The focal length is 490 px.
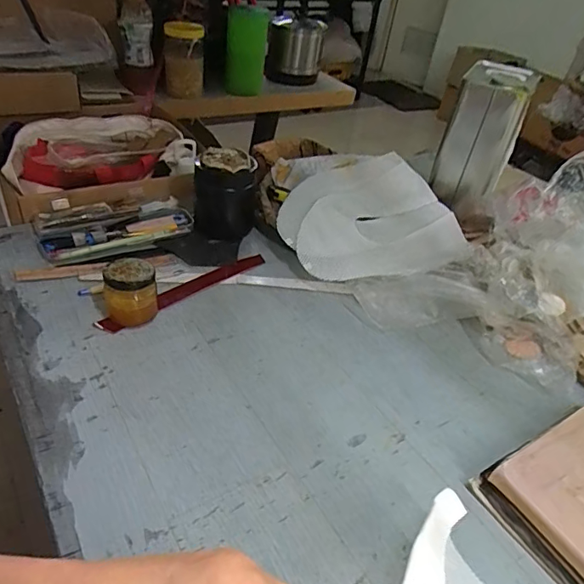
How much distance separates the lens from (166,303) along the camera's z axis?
62.7 cm

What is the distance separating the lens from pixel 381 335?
63.6 cm

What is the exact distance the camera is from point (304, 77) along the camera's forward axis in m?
1.306

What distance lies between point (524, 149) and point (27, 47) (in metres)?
1.635

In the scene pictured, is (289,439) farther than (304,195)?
No

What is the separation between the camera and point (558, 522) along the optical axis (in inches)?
16.52

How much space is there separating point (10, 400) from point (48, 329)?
2.888 feet

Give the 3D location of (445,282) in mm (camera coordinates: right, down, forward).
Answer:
(200, -11, 654)

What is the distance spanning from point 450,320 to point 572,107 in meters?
1.541

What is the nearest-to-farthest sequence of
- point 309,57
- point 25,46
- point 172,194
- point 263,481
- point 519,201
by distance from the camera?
point 263,481 < point 519,201 < point 172,194 < point 25,46 < point 309,57

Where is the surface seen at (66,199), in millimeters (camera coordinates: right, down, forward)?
(-342, -140, 734)

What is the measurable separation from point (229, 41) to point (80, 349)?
2.845 ft

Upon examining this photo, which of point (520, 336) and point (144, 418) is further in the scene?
point (520, 336)

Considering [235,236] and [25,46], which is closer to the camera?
[235,236]

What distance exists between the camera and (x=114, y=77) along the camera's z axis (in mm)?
1044

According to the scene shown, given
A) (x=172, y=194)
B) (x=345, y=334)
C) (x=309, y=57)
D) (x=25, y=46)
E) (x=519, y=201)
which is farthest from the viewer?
(x=309, y=57)

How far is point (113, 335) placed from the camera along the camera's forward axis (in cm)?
56.9

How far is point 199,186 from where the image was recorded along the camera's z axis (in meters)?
0.710

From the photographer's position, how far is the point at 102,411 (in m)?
0.487

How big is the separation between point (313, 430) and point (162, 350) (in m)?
0.195

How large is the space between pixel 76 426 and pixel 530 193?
2.086 feet

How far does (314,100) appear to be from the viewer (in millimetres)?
1364

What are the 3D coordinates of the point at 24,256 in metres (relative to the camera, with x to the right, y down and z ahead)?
(-0.366, -0.048, 0.656)
